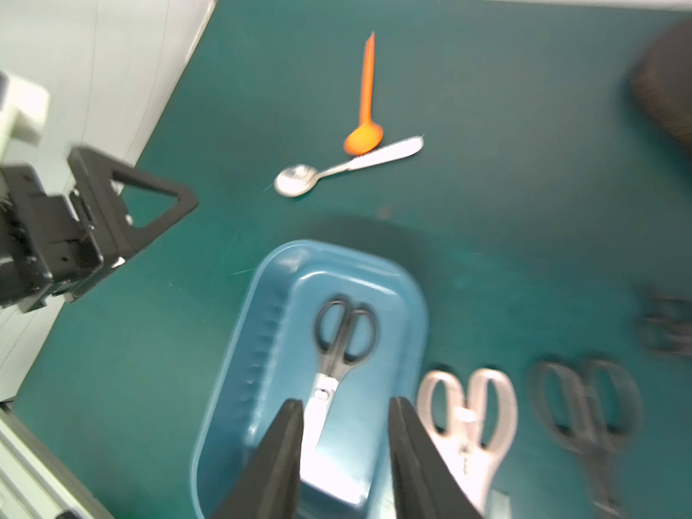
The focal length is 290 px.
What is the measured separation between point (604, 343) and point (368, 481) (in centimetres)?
24.0

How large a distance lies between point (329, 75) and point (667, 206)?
402 mm

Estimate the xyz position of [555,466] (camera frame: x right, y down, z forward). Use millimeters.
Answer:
(174, 161, 254)

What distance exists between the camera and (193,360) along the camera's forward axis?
0.343 metres

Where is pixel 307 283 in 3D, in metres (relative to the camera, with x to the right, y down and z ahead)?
(-0.045, 0.025, 0.333)

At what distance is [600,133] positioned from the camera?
31.8cm

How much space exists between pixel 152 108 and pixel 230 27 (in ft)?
0.613

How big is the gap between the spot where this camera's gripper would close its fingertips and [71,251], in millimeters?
179

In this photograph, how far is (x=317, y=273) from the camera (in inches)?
13.10

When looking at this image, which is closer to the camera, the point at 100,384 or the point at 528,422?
the point at 528,422

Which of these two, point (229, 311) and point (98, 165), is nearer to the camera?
point (98, 165)

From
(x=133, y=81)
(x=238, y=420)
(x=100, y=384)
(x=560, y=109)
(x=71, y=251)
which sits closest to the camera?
(x=71, y=251)

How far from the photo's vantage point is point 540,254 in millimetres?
299

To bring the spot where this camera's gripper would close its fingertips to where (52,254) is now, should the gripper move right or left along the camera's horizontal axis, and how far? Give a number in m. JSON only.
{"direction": "left", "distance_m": 0.160}

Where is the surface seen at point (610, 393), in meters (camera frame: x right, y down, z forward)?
(0.223, 0.106, 0.259)

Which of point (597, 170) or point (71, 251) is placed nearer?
point (71, 251)

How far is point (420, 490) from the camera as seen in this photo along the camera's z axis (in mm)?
62

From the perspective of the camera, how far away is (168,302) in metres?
0.372

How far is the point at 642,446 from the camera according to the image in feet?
0.810

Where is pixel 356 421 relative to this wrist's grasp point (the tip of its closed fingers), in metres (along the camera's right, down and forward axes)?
(0.014, 0.099, 0.192)

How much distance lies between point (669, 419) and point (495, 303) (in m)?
0.145

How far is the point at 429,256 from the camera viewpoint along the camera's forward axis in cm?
31.9

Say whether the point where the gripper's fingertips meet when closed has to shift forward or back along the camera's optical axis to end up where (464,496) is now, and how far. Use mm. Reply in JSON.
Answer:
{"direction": "back", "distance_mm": 36}

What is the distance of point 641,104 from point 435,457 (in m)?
0.423

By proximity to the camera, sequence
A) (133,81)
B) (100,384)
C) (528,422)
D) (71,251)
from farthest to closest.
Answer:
(133,81) → (100,384) → (528,422) → (71,251)

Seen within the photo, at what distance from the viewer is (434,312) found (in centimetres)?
30.3

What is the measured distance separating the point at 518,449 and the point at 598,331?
0.122m
